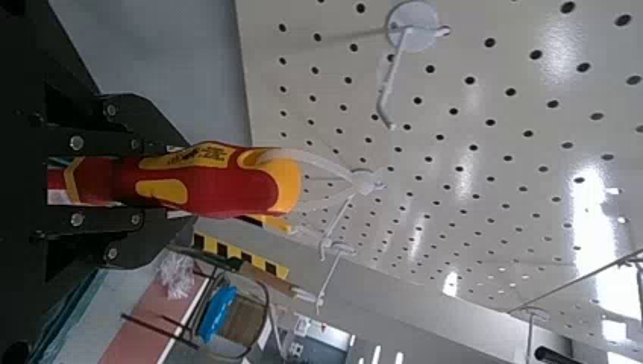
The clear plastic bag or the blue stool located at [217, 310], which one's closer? The blue stool.
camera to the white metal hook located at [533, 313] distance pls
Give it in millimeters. About 463 millimeters.
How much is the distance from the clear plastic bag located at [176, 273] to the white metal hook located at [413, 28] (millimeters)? About 2750 millimeters.
